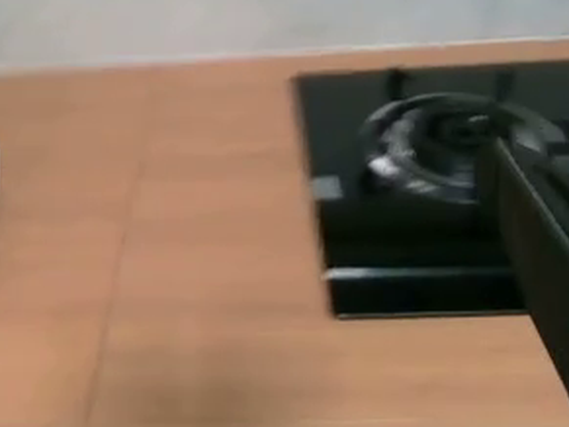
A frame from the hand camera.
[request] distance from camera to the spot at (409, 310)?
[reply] ~57.1 centimeters
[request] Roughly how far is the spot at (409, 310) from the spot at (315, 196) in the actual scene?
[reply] ~16.1 centimeters
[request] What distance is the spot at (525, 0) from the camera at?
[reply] ~92.0 centimeters
